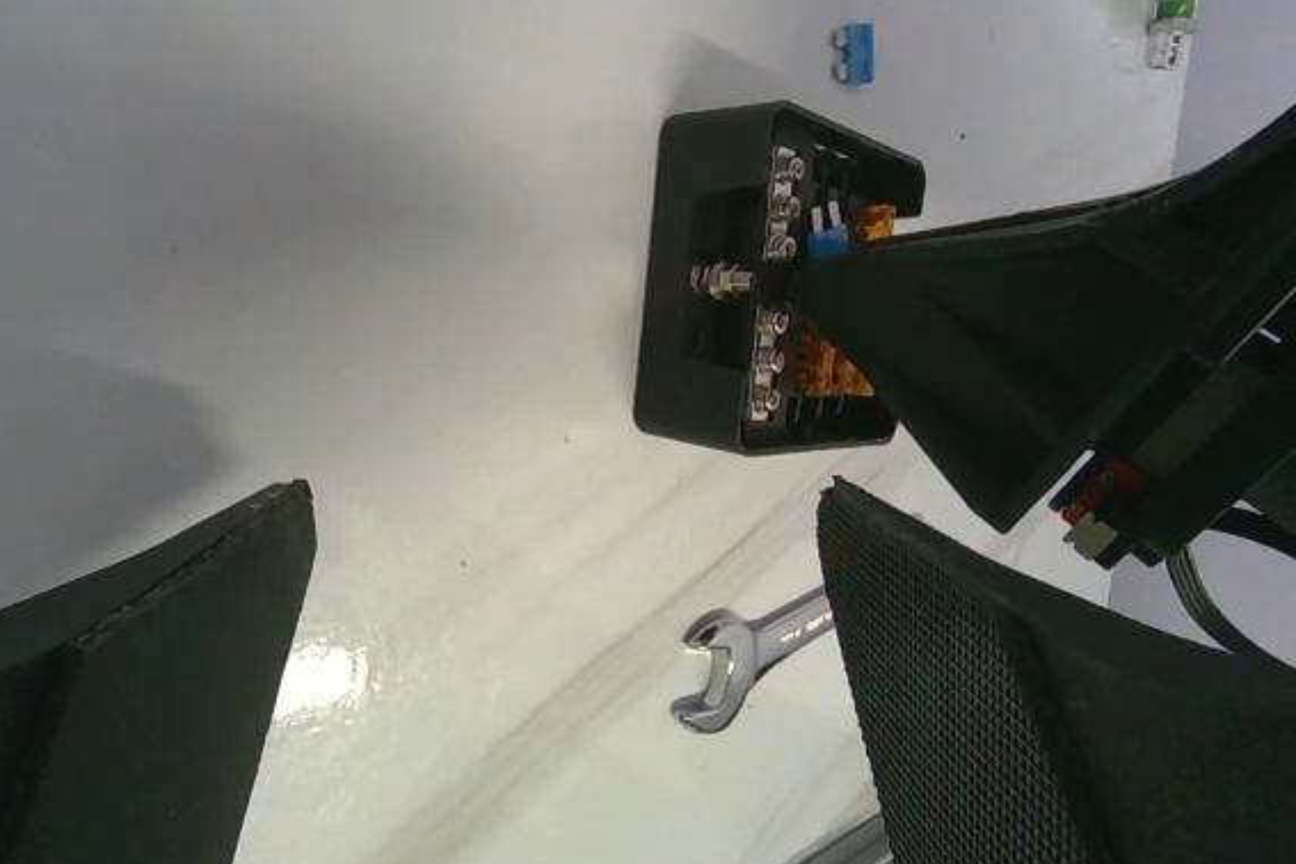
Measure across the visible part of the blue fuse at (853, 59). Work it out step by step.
True size ≈ 1.9 cm
Endpoints: (853, 24), (853, 85)
Size in pixels = 85 − 24 = 61 px
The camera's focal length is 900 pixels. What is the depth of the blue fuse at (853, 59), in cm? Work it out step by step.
Distance = focal length × true size / size in pixels = 900 × 1.9 / 61 = 28.0 cm
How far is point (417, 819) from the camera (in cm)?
19.8
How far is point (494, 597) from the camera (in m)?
0.207
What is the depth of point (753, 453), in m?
0.218
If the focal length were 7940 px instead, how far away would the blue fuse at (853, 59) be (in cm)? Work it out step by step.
Distance = focal length × true size / size in pixels = 7940 × 1.9 / 61 = 247.3 cm
